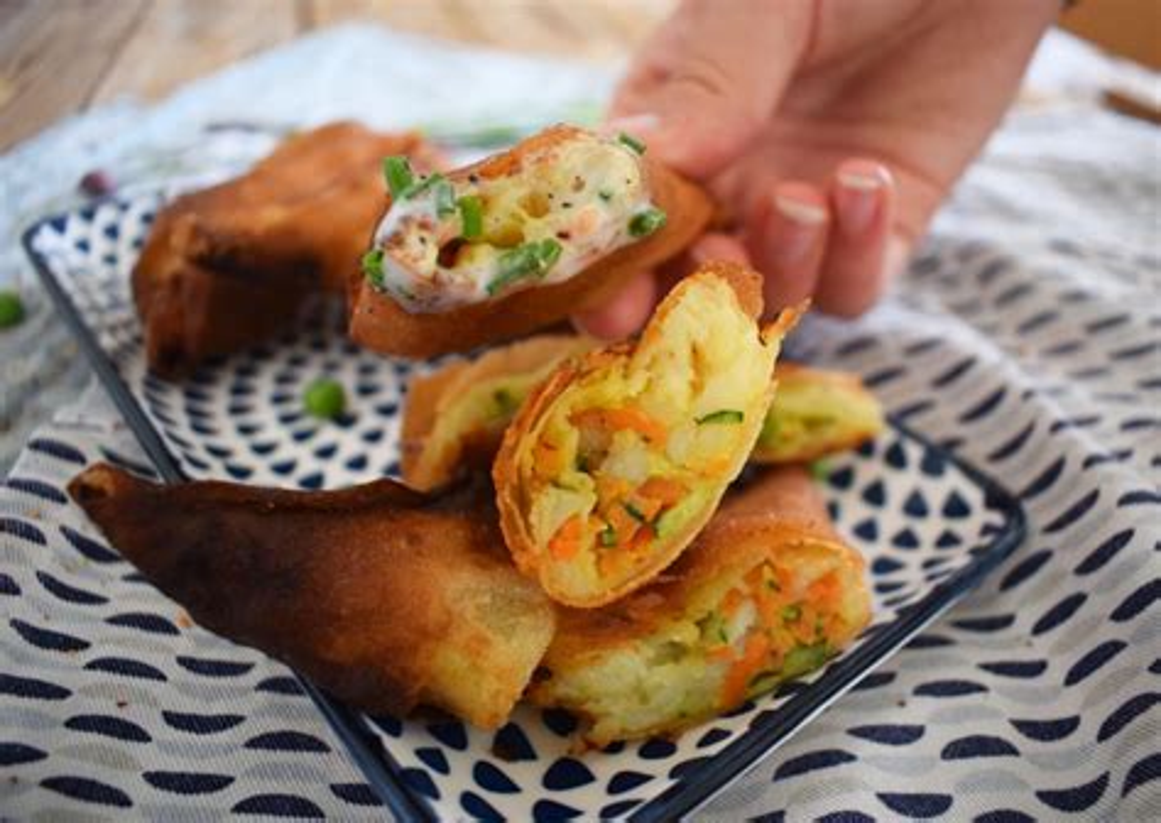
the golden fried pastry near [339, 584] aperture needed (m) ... 0.033
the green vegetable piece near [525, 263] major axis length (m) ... 0.014
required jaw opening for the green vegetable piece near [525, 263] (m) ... 0.006
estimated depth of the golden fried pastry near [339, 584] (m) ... 0.268
